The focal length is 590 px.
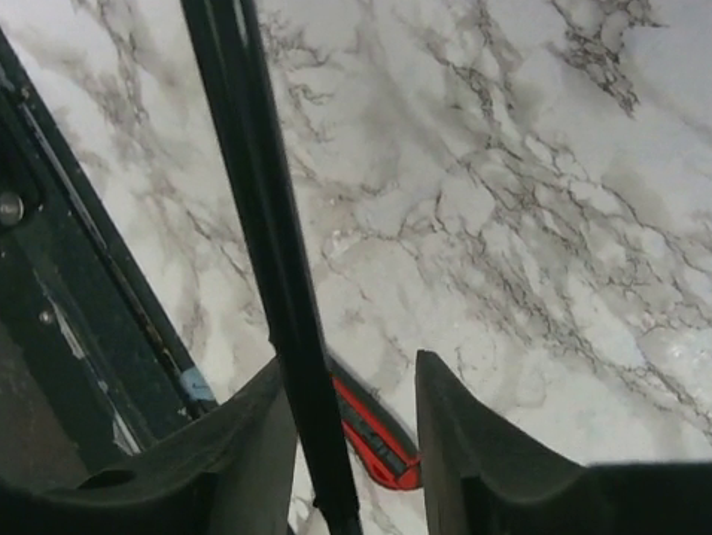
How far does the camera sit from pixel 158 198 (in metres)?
0.49

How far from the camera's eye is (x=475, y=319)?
413 millimetres

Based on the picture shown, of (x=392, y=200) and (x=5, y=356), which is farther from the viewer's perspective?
(x=5, y=356)

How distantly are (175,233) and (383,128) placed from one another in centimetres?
19.3

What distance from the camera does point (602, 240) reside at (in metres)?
0.38

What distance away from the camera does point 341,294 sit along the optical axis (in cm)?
44.4

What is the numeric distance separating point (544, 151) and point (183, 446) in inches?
13.97

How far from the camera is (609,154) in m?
0.38

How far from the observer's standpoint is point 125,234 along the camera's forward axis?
501 mm

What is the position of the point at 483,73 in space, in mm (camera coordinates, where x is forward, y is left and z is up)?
(399, -87, 132)

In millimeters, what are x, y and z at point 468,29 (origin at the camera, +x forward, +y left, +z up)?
(400, -77, 163)

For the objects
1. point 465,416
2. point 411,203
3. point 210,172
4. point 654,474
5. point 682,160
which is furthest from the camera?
point 210,172

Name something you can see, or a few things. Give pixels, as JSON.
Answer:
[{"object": "shaft", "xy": [265, 222]}]

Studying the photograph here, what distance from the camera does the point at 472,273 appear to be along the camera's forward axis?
0.41m

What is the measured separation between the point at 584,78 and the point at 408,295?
189 mm

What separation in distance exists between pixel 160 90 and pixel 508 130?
27.9 cm

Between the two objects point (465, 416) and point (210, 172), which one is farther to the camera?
point (210, 172)

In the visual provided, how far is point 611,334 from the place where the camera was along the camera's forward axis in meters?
0.39
